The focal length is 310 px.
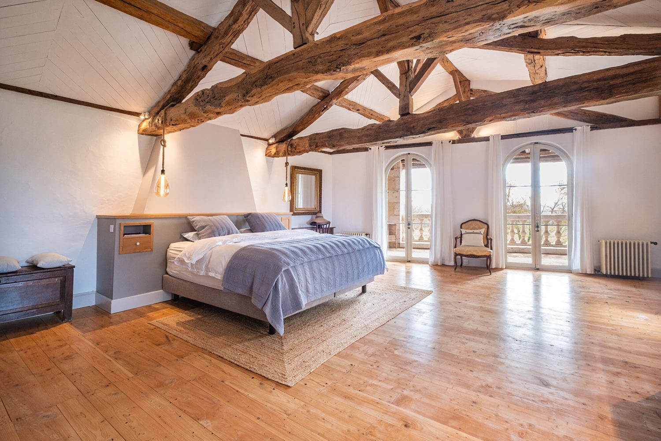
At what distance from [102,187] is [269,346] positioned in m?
3.06

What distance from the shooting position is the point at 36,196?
341cm

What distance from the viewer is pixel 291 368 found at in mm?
2279

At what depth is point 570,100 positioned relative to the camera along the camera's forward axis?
3.10 m

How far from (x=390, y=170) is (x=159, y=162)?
4841 millimetres

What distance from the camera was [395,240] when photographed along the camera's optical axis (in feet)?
23.7

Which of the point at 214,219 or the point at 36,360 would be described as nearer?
the point at 36,360

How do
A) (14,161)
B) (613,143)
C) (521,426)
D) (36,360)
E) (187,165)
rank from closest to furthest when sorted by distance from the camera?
(521,426), (36,360), (14,161), (187,165), (613,143)

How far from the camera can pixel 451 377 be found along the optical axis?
7.08 ft

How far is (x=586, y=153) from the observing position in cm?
545

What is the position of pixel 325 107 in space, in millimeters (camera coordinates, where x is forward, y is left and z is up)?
(5547, 83, 2015)

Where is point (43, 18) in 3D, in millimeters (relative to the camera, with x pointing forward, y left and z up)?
(2770, 2562, 1805)

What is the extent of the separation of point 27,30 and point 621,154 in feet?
26.7

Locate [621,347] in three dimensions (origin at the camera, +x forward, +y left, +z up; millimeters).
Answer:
(2611, -2449, -1067)

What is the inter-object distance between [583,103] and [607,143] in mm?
3284

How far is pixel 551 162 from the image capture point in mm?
5863

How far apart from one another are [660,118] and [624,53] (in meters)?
3.19

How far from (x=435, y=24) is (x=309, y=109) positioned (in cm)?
406

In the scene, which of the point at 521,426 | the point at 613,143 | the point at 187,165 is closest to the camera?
the point at 521,426

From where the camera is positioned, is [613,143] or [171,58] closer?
[171,58]

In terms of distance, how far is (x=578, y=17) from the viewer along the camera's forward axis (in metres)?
1.79

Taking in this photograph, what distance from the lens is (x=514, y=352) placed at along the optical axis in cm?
252
